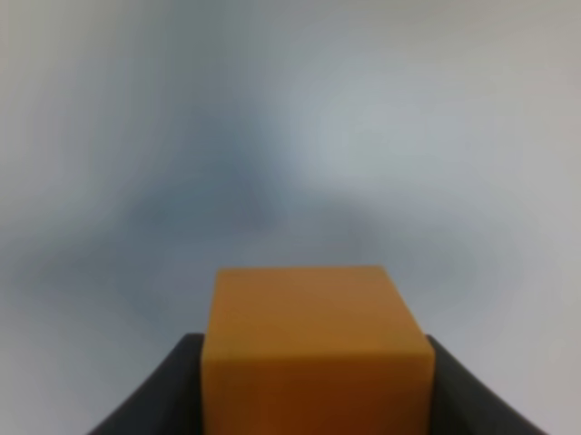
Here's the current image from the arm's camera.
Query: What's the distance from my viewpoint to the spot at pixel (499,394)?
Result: 7.6 in.
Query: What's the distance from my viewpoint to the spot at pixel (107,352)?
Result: 7.2 in.
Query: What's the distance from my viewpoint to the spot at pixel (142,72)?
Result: 6.3 in.
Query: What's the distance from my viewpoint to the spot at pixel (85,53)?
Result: 6.3 in.
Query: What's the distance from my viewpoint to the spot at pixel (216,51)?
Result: 6.3 in.
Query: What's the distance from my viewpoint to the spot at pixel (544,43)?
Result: 6.5 in.
